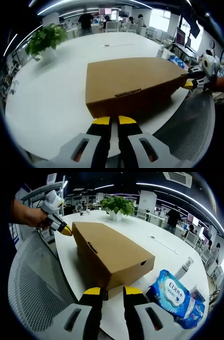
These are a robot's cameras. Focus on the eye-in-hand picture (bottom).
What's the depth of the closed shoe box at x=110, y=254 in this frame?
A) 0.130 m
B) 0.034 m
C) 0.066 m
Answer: A)
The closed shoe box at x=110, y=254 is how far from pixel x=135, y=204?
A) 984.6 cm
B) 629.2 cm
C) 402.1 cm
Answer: B)
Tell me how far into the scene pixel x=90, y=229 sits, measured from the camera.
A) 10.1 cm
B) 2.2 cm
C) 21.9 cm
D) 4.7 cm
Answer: C)
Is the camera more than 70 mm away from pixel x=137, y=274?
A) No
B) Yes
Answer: B)
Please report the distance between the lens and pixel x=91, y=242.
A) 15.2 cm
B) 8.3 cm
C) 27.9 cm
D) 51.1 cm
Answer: A)
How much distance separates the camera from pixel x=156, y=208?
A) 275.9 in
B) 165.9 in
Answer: B)
